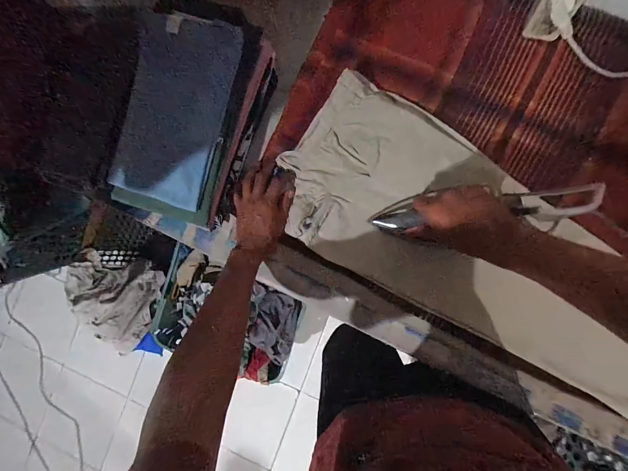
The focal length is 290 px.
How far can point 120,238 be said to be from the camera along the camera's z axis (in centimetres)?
129.0

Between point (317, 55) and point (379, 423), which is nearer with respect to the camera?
point (379, 423)

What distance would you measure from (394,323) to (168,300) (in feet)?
3.162

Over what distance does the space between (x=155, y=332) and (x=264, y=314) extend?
1.434 feet

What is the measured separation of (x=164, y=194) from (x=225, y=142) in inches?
5.33

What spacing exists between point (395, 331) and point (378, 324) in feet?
0.109

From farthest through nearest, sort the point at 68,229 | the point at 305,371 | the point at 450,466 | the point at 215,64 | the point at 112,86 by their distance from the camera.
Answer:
the point at 305,371 → the point at 68,229 → the point at 112,86 → the point at 215,64 → the point at 450,466

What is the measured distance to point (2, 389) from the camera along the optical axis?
4.765ft

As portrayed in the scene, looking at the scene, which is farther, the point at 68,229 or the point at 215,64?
the point at 68,229

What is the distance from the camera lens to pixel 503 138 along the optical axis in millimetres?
509

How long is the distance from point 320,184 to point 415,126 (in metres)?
0.194

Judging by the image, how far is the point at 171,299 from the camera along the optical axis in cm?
116.7

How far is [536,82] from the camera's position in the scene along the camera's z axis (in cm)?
50.1

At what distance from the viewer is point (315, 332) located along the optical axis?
138.6cm

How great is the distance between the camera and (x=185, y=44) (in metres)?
0.474

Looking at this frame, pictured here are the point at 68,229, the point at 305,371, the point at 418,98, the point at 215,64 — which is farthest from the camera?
the point at 305,371

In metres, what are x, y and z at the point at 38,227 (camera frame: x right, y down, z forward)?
(-0.918, -0.026, 0.988)

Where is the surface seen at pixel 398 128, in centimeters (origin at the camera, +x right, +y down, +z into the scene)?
(14.7, -18.7, 51.4)

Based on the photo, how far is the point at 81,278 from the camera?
3.742 feet

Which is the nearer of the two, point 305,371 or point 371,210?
point 371,210

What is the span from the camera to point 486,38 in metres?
0.507

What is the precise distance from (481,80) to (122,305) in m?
1.323

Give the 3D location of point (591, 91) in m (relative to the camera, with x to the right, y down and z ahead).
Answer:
(0.457, -0.237, 0.480)
